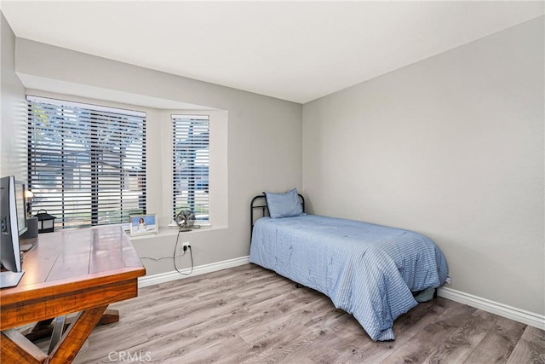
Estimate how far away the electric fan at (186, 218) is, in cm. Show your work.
Endpoints: (175, 219), (195, 219)
Physical size ~ 25.9 cm
Size in pixels = 195 - 175 = 20 px
Focal length ~ 260 px
Depth = focal length * physical size / size in pixels = 260 * 25.9 / 20 = 336.7 cm
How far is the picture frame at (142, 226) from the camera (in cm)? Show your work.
Endpoints: (129, 225), (158, 225)
Physical size ~ 33.8 cm
Size in pixels = 158 - 129 = 29 px
Depth = focal length * physical size / size in pixels = 260 * 33.8 / 29 = 303.0 cm
